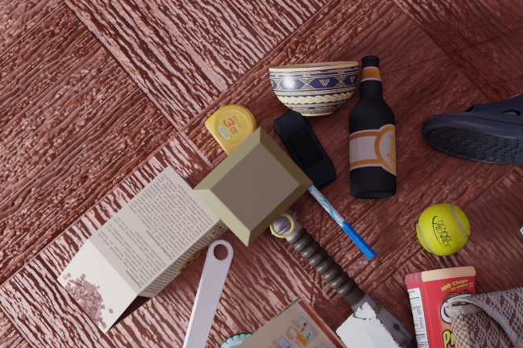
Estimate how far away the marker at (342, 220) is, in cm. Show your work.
Edge pixels: (309, 187), (373, 258)
Actual size parallel to the image plane ≈ 12.3 cm
Size in pixels = √((373 - 309)² + (258 - 187)²) = 96 px
Focal length ≈ 730 px
Depth = focal length · actual size / size in pixels = 730 · 12.3 / 96 = 93.5 cm
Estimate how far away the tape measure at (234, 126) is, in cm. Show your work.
Edge pixels: (214, 139), (249, 111)
Actual size parallel to the image plane ≈ 6.0 cm
Size in pixels = √((249 - 214)² + (139 - 111)²) = 45 px
Depth = focal length · actual size / size in pixels = 730 · 6.0 / 45 = 97.3 cm
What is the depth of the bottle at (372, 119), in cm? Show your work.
Edge pixels: (371, 55), (373, 199)
Actual size parallel to the image plane ≈ 18.5 cm
Size in pixels = √((373 - 371)² + (199 - 55)²) = 144 px
Depth = focal length · actual size / size in pixels = 730 · 18.5 / 144 = 93.8 cm
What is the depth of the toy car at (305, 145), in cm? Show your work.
Edge pixels: (284, 113), (328, 184)
Actual size parallel to the image plane ≈ 10.9 cm
Size in pixels = √((328 - 284)² + (184 - 113)²) = 84 px
Depth = focal length · actual size / size in pixels = 730 · 10.9 / 84 = 94.7 cm
